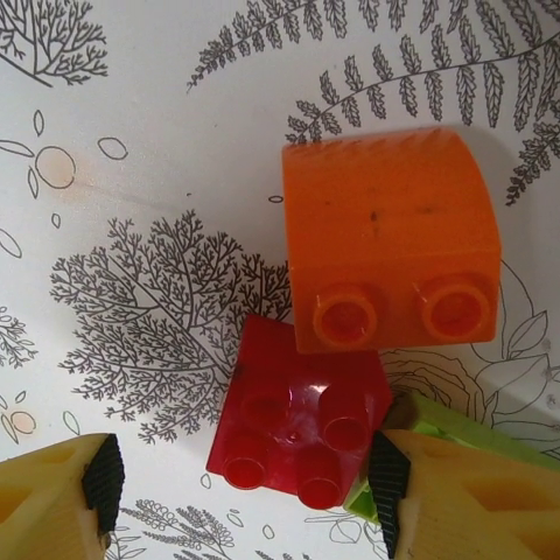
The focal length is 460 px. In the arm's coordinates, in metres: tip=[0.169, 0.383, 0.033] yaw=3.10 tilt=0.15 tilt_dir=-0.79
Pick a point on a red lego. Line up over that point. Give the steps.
Red lego: pixel (302, 413)
Going straight down, the gripper lands at: (247, 453)
Gap right in the image ≈ 0.012 m
Gap up in the image ≈ 0.008 m
Image right, in the arm's axes = (cos(yaw), sin(yaw)) = (cos(3.10), sin(3.10)) = (-0.999, 0.042)
Image up, in the arm's axes = (-sin(yaw), cos(yaw)) = (-0.042, -0.999)
Move = gap right × image right + gap up × image up = 0.012 × (-0.999, 0.042) + 0.008 × (-0.042, -0.999) = (-0.012, -0.007) m
Goal = tip + move = (0.169, 0.383) + (-0.012, -0.007) = (0.157, 0.376) m
Distance to move = √((-0.012)² + (-0.007)²) = 0.014 m
Lined up before moving (within 0.02 m)? 0.014 < 0.02, so yes
